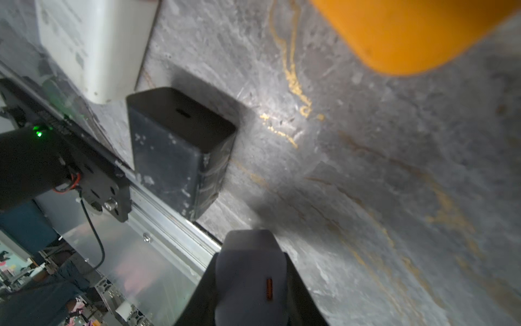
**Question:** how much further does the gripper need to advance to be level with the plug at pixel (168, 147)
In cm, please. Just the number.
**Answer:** 1.1

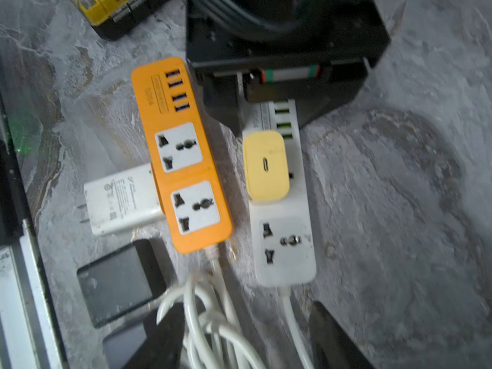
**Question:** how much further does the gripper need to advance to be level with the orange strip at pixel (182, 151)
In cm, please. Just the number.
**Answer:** 12.0

